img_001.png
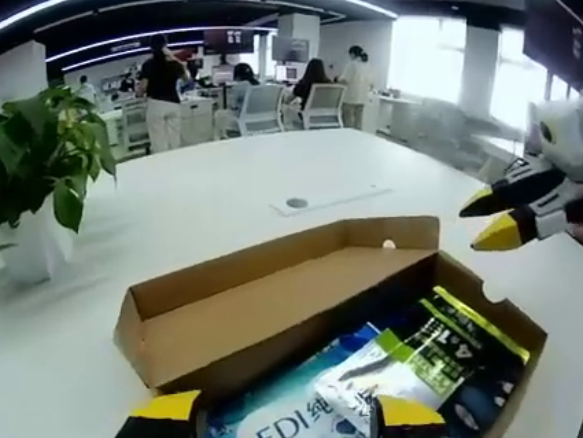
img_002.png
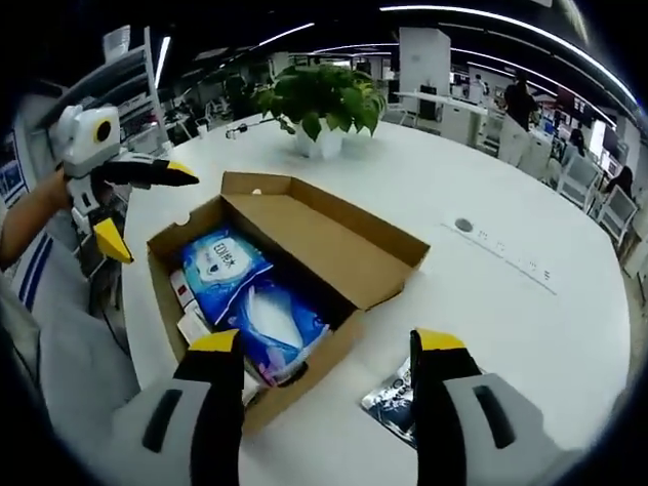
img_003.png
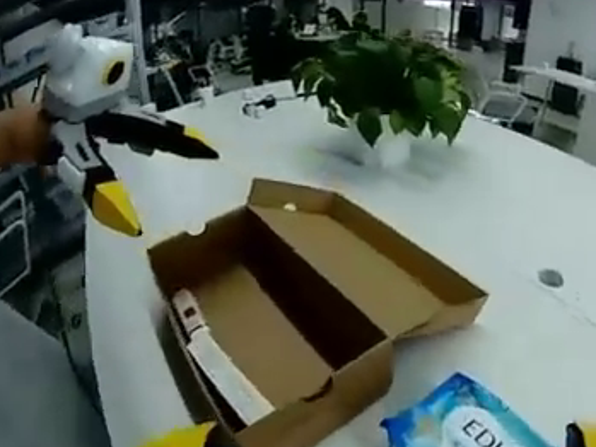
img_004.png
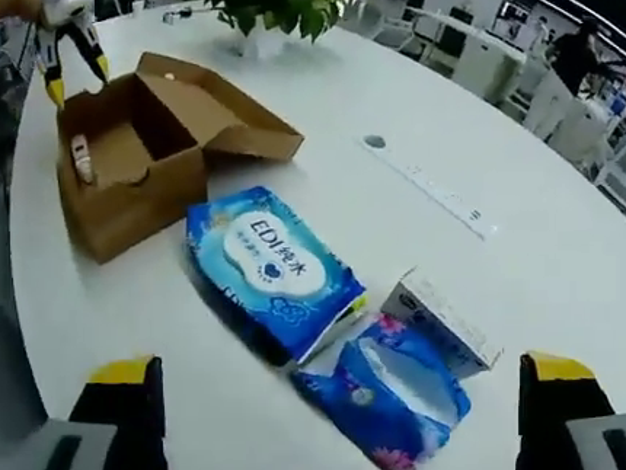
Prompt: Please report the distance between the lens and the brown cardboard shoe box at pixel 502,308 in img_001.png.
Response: 8.4 inches.

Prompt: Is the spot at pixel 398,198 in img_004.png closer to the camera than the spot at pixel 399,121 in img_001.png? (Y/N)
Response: Y.

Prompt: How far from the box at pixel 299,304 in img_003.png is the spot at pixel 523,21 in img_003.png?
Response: 238.9 inches.

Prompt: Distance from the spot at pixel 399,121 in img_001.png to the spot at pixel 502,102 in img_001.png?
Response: 70.8 inches.

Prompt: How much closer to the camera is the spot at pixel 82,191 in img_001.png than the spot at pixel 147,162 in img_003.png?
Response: 26.3 inches.

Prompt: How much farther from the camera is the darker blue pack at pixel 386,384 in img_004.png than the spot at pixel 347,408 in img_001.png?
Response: 1.5 inches.

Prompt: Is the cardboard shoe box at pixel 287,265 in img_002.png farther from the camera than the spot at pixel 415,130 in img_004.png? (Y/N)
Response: N.

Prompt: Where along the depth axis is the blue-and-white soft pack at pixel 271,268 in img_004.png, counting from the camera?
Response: 10.8 inches.

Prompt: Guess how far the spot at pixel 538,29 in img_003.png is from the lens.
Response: 154.8 inches.

